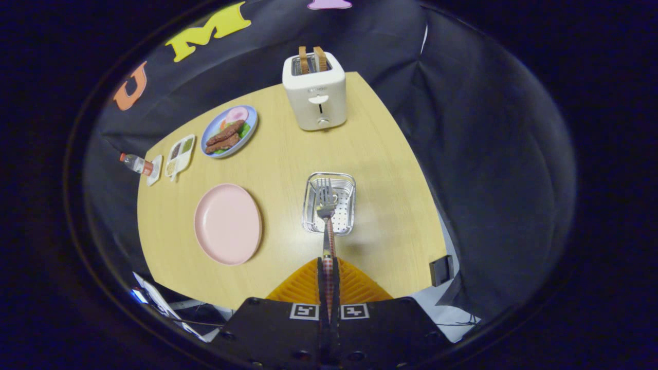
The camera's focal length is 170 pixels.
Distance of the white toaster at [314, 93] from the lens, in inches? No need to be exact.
10 inches
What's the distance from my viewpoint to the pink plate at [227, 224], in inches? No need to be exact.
13 inches
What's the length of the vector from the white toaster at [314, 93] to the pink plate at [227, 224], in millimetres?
380 millimetres
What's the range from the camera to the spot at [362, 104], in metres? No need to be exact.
0.44 metres
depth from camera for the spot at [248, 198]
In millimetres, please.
332 millimetres
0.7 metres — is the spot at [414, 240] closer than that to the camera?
Yes
